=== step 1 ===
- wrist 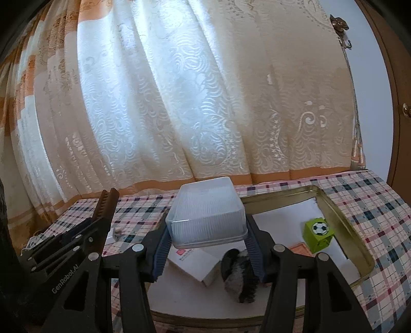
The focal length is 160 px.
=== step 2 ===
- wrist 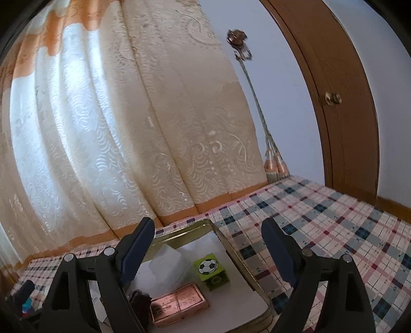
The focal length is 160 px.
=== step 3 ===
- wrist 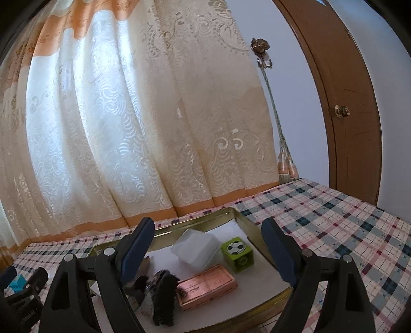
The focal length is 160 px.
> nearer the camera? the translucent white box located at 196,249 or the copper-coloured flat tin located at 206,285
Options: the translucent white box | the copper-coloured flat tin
the copper-coloured flat tin
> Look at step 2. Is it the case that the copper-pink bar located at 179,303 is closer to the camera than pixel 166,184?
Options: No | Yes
Yes
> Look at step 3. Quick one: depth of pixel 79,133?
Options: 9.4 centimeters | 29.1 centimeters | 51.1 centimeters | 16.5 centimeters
29.1 centimeters
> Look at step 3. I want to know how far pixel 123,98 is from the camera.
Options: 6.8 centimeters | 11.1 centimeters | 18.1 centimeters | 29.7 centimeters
29.7 centimeters
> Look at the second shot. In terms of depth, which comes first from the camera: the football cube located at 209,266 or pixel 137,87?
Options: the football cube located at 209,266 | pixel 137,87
the football cube located at 209,266
